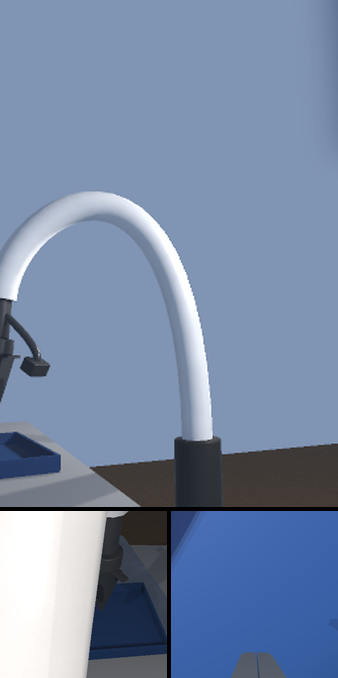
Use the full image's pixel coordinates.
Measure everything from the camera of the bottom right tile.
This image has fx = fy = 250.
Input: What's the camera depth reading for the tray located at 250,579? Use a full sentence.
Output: The camera is separated from the tray located at 250,579 by 16.5 centimeters.
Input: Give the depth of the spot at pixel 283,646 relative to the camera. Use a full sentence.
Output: The distance between the camera and the spot at pixel 283,646 comes out to 19.9 centimeters.
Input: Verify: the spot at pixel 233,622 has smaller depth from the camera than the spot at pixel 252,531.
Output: no
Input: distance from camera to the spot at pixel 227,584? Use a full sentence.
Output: The spot at pixel 227,584 has a depth from the camera of 16.5 centimeters.
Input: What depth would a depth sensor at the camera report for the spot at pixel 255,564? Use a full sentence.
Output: Seen from the camera, the spot at pixel 255,564 lies at a depth of 15.9 centimeters.
